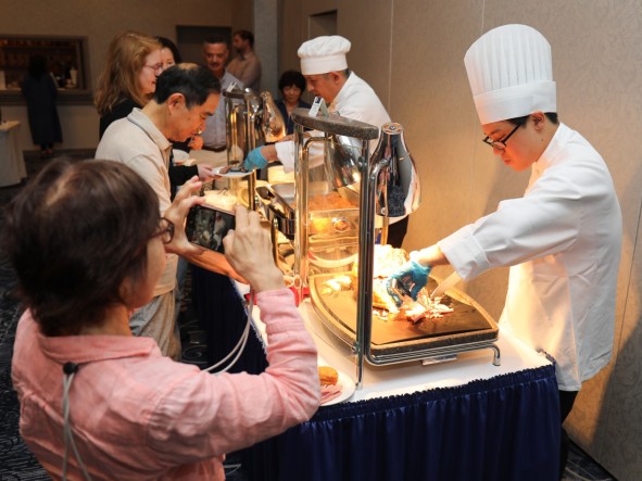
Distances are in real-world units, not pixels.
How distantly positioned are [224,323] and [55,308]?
152 centimetres

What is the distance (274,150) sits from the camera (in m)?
2.27

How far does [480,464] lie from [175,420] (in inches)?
34.4

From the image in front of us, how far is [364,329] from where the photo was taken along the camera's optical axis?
3.90 ft

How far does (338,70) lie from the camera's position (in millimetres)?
2657

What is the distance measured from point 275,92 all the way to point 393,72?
10.2ft

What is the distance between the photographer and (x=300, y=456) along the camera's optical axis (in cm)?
118

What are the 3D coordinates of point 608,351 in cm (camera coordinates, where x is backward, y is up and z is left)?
(-146, -27, -69)

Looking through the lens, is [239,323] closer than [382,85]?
Yes

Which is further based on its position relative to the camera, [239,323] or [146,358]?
[239,323]

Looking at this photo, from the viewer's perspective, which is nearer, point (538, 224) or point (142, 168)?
point (538, 224)

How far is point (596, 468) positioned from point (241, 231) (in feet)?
5.45

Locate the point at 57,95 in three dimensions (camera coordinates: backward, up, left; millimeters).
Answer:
(-7762, 1834, 3326)

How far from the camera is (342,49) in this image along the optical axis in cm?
266

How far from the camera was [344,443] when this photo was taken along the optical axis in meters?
1.22

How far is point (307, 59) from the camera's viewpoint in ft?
8.71

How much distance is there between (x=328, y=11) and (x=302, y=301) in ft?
11.3

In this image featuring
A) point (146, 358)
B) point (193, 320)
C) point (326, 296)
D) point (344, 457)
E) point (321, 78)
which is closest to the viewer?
point (146, 358)

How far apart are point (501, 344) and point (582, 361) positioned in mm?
182

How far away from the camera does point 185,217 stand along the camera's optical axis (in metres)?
1.22

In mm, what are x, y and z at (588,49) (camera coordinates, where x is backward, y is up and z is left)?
(-1896, 596, -833)

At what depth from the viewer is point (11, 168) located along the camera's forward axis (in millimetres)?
5846

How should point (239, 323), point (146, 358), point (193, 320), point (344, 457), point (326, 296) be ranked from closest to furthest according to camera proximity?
point (146, 358), point (344, 457), point (326, 296), point (239, 323), point (193, 320)
